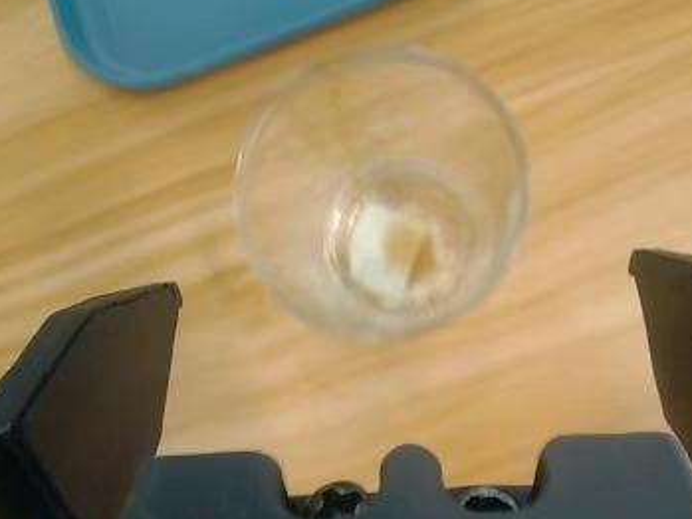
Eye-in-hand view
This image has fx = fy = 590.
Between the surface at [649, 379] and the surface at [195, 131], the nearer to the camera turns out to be the surface at [649, 379].
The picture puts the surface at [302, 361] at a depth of 22.8 cm.
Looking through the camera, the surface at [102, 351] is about 9.7 cm away.
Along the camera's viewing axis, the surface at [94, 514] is 8.9 cm out.
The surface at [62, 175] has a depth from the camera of 25.9 cm.
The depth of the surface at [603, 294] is 20.6 cm.
